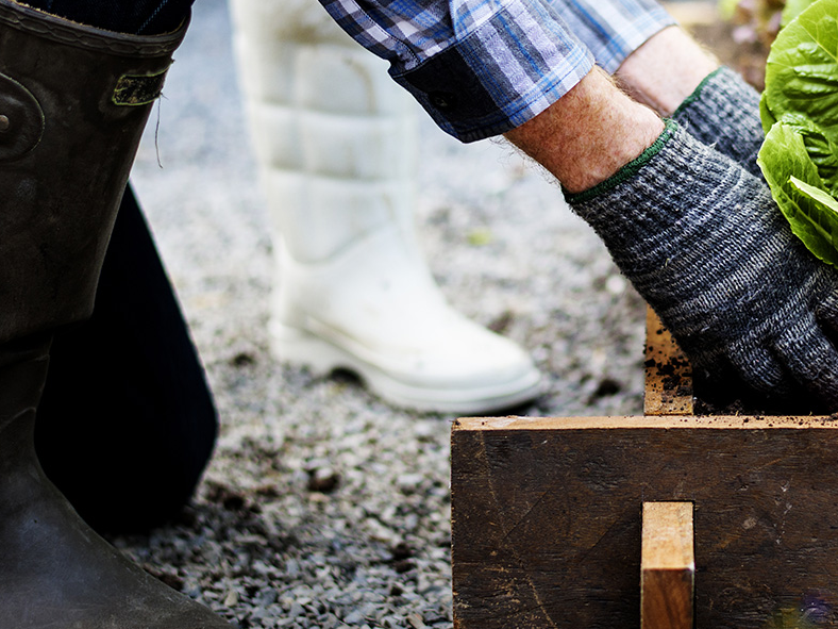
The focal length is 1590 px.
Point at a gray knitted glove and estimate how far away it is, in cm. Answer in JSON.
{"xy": [738, 278], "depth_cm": 83.2}
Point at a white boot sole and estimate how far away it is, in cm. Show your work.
Location: (398, 384)
Edges: (272, 346), (531, 401)
Apparent size = √((531 − 272)² + (401 − 346)²) = 265 px
True size ≈ 22.2 cm
Depth = focal length × true size / apparent size = 1590 × 22.2 / 265 = 133.2 cm
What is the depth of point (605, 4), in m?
0.995
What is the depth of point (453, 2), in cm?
80.0
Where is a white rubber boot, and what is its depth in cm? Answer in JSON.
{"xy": [352, 212], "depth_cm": 134.8}
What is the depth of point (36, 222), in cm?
79.7
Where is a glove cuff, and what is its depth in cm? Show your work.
Location: (626, 167)
Edges: (573, 205), (679, 129)
Apparent size = √((679 − 573)² + (205 − 129)²) = 130 px
True size ≈ 6.8 cm
Depth = focal length × true size / apparent size = 1590 × 6.8 / 130 = 83.2 cm
